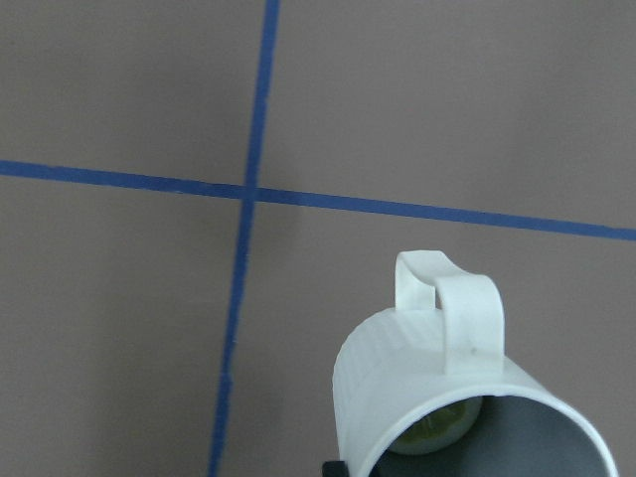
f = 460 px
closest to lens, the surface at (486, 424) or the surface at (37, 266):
The surface at (486, 424).
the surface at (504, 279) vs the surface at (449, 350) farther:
The surface at (504, 279).
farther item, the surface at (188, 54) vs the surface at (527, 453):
The surface at (188, 54).
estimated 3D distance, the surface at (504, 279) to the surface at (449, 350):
10.7 inches.
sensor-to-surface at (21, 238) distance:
12.5 inches.
